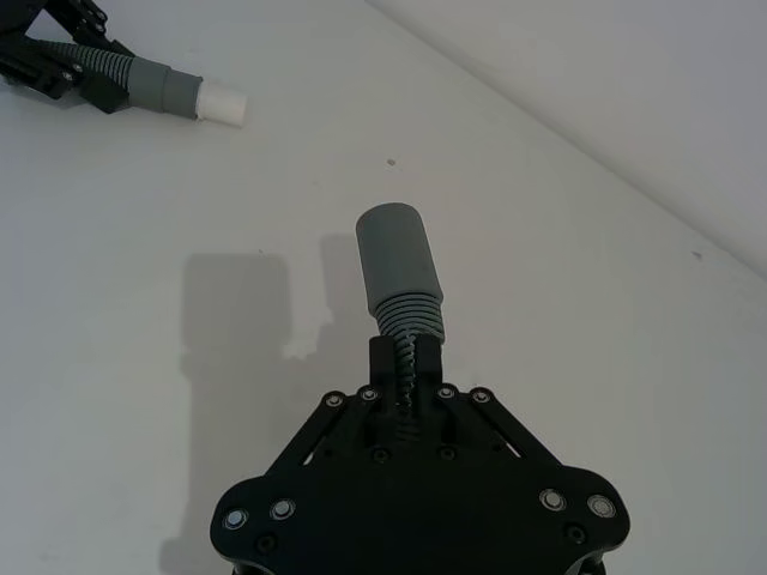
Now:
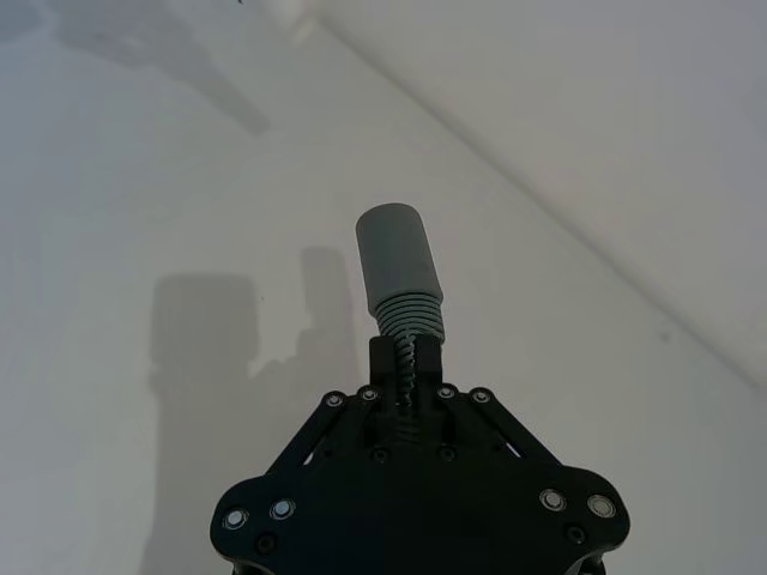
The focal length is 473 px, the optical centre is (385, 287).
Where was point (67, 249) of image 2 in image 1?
[54, 229]
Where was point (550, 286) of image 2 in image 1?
[560, 241]
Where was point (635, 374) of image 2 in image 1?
[653, 326]
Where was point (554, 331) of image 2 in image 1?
[566, 286]
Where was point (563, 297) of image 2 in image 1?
[574, 251]
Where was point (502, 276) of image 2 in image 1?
[509, 232]
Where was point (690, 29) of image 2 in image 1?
out of view
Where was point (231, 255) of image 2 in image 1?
[225, 226]
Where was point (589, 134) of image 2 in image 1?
[594, 78]
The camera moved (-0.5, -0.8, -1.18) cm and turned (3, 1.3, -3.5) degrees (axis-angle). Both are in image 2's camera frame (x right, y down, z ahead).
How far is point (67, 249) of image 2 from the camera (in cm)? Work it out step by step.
Match in image 1: (54, 229)
Lens distortion: small
Corrected for the turn = (54, 229) rotated by (-3, -1.3, 3.5) degrees = (43, 233)
Disparity in x = 43 - 67 = -24 px
Pixels from centre = 43 - 385 = -342 px
Depth = (focal length · move right - pixels from centre · move ahead) / disparity = (473 · (-0.5) - (-342) · (-1.18)) / (-24) = (-236.5 - 403.56) / (-24) = -640.06 / (-24) = 26.7 cm
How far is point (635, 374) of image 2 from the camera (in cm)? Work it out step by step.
Match in image 1: (653, 326)
Lens distortion: small
Corrected for the turn = (653, 326) rotated by (-3, -1.3, 3.5) degrees = (637, 366)
Disparity in y = 366 - 374 = -8 px, too small to triangulate
Depth by eye ≈ 35.3 cm
